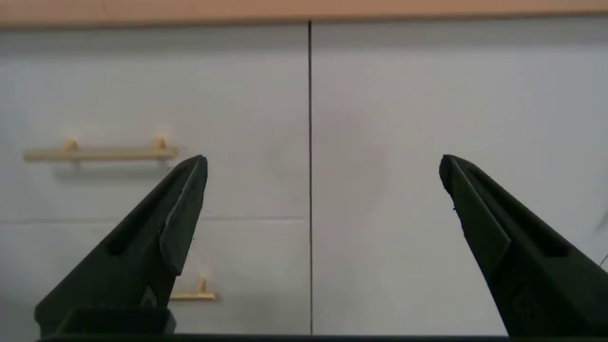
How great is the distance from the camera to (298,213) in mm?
363

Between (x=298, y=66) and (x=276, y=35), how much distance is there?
0.097 ft

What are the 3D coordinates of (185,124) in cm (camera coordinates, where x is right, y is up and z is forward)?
(-10.9, 4.2, 28.8)

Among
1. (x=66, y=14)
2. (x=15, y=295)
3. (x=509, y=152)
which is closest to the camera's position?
(x=66, y=14)

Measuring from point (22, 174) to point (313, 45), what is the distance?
1.049 feet

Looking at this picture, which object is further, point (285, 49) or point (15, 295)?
point (15, 295)

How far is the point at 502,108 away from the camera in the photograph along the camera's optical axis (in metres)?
0.29

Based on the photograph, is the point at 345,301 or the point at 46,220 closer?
the point at 46,220

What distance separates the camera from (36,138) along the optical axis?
11.39 inches

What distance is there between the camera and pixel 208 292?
44.7cm

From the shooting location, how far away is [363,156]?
317 mm

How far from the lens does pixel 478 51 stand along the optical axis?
25.5 cm

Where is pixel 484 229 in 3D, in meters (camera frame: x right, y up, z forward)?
(0.055, -0.018, 0.093)

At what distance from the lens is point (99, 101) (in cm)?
27.1

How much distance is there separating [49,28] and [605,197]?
57.4cm

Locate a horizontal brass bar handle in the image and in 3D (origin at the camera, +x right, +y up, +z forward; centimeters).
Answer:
(100, 150), at (-19.7, 1.9, 30.1)

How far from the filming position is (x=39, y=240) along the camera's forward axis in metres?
0.37

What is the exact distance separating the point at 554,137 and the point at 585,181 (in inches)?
3.42
